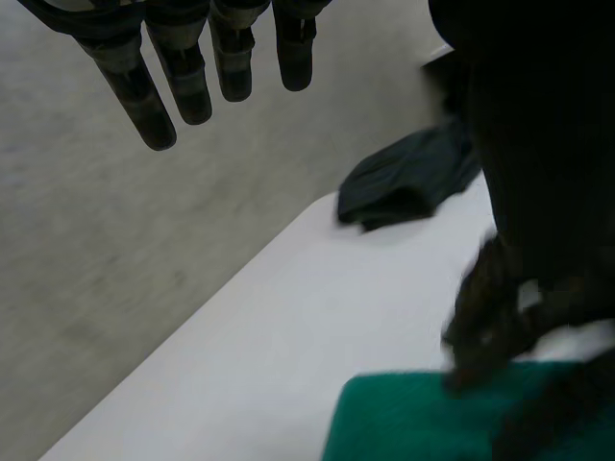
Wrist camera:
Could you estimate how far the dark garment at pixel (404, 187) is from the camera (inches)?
About 22.1 in.
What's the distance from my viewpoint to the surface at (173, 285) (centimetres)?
About 69.4 cm.
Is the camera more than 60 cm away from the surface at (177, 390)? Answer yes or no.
No.
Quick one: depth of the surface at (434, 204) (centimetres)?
About 54.3 cm.
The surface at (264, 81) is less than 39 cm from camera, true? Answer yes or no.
No.
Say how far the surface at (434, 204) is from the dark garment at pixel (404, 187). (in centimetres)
About 5.1 cm.
